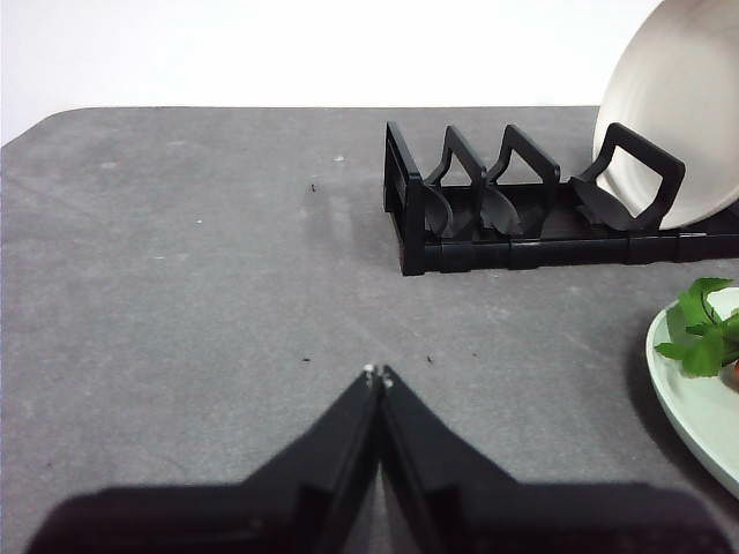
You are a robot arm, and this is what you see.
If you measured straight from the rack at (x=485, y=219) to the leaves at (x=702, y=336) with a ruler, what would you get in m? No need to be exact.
0.17
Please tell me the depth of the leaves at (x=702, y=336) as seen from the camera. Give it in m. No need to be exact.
0.30
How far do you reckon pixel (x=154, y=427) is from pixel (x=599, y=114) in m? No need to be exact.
0.45
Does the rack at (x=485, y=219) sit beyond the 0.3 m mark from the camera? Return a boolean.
True
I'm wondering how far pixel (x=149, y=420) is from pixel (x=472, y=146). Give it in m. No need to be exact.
0.47
